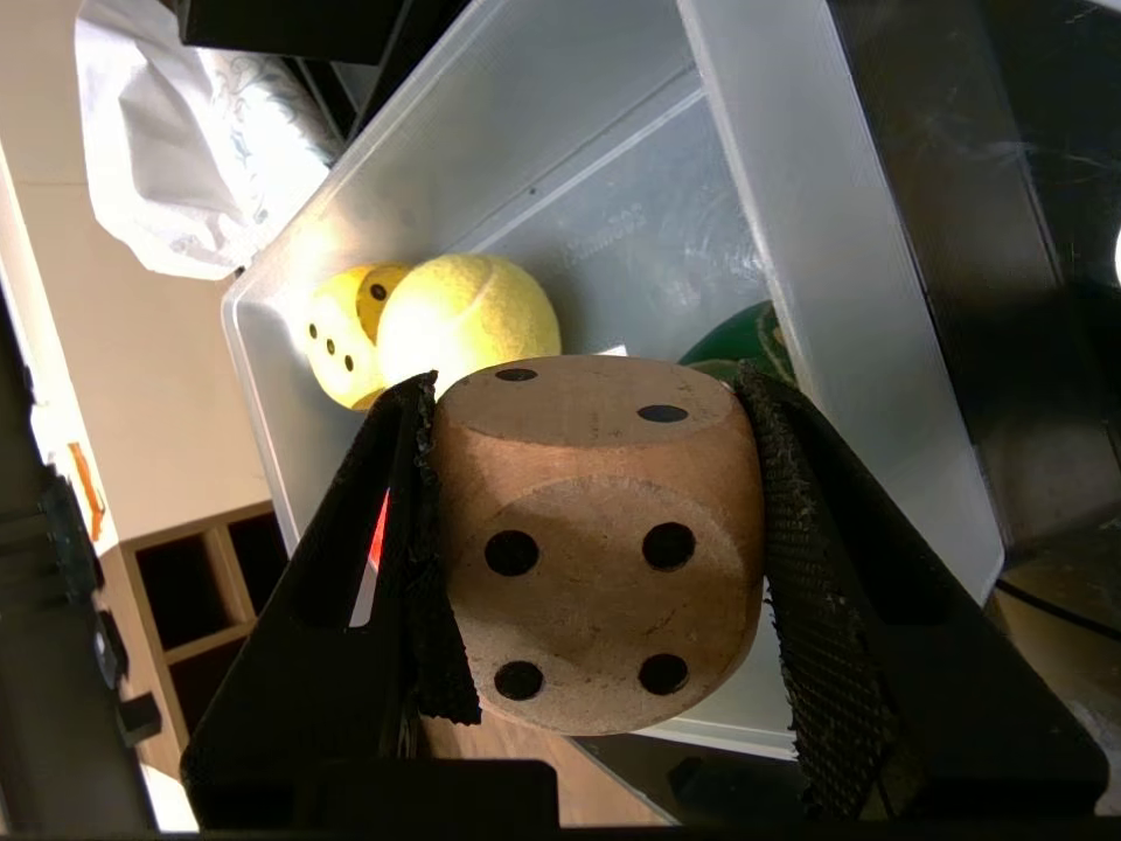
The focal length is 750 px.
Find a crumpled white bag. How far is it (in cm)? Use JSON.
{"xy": [175, 140], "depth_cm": 33.4}
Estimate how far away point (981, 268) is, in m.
0.174
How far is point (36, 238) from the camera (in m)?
1.050
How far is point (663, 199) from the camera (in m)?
0.235
